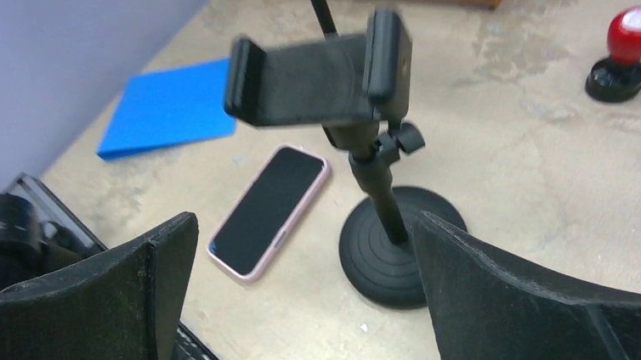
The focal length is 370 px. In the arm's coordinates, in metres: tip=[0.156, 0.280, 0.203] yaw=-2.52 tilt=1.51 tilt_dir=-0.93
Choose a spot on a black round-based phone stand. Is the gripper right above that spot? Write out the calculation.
Black round-based phone stand: at (377, 261)
Spot straight below the gripper: (393, 329)
Offset right in the image: about -0.003 m
Offset up in the image: about 0.054 m
Image right, in the arm's axes = (cos(yaw), sin(yaw)) = (cos(-2.52), sin(-2.52)) = (-0.813, -0.582)
Image up, in the arm's axes = (-sin(yaw), cos(yaw)) = (0.582, -0.813)
Move = offset right * image right + offset up * image up = -0.003 * (-0.813, -0.582) + 0.054 * (0.582, -0.813) = (0.034, -0.042) m
New position = tip + move = (0.156, 0.280) + (0.034, -0.042) = (0.190, 0.238) m
Distance to move = sqrt(0.034^2 + (-0.042)^2) = 0.054 m
Lined up (within 0.02 m)? 0.054 >= 0.02, so no
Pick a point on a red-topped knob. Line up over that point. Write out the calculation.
Red-topped knob: at (636, 26)
Spot straight below the gripper: (393, 329)
Offset right in the image: about 0.225 m
Offset up in the image: about 0.182 m
Image right, in the arm's axes = (cos(yaw), sin(yaw)) = (cos(-2.52), sin(-2.52)) = (-0.813, -0.582)
Image up, in the arm's axes = (-sin(yaw), cos(yaw)) = (0.582, -0.813)
Move = offset right * image right + offset up * image up = 0.225 * (-0.813, -0.582) + 0.182 * (0.582, -0.813) = (-0.077, -0.279) m
New position = tip + move = (0.156, 0.280) + (-0.077, -0.279) = (0.079, 0.001) m
Distance to move = sqrt((-0.077)^2 + (-0.279)^2) = 0.289 m
Lined up before the move (within 0.02 m)? 0.289 >= 0.02, so no
